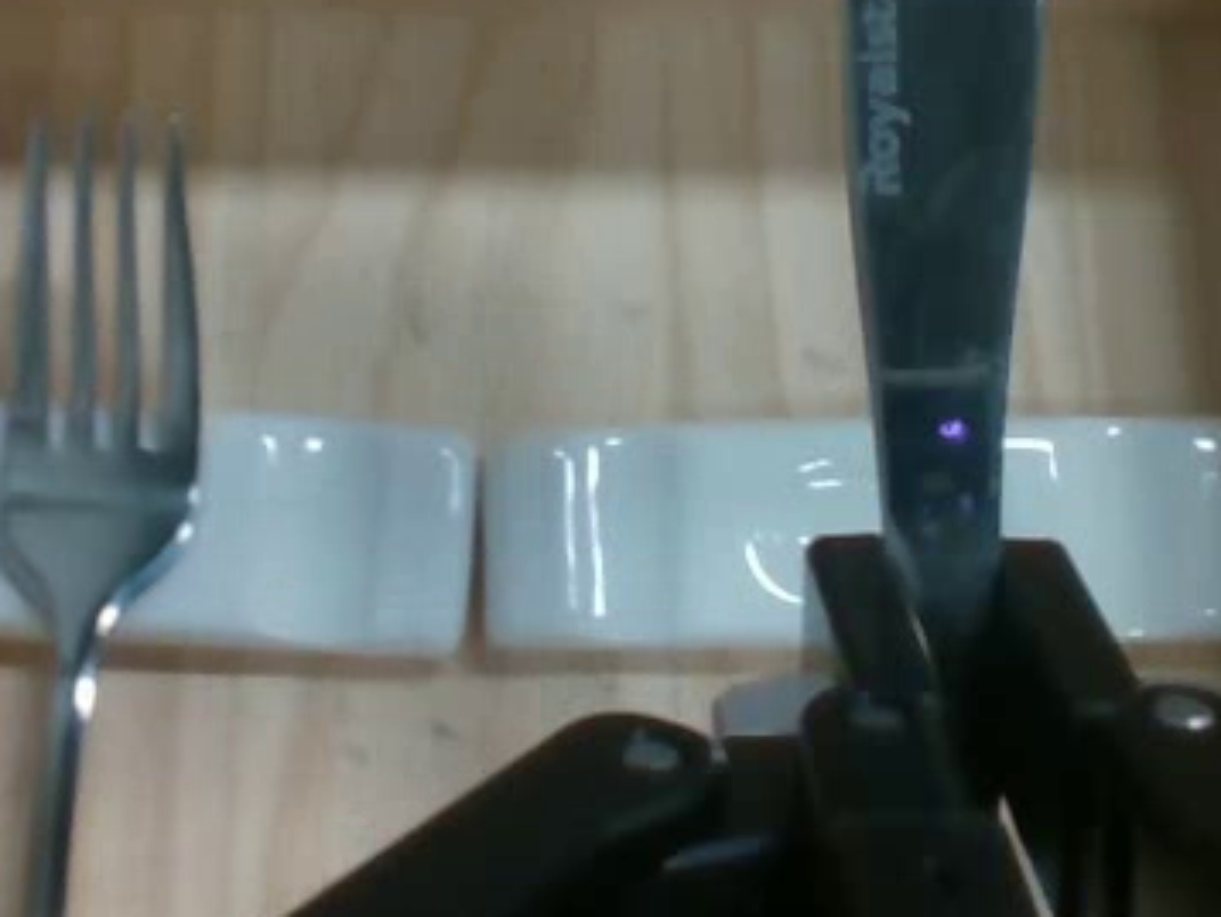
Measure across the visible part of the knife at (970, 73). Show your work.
True size: about 1.5 cm
Opposite edges: (851, 75), (1039, 73)
Size in the image = sqrt((1039 - 851)^2 + (75 - 73)^2) = 188 px
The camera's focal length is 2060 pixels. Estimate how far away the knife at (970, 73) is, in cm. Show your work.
Depth = focal length * true size / size in the image = 2060 * 1.5 / 188 = 16.4 cm
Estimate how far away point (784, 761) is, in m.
0.140
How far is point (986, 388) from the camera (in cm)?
17.2
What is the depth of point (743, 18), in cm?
33.9
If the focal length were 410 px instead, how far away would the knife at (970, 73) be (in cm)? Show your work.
Depth = focal length * true size / size in the image = 410 * 1.5 / 188 = 3.3 cm
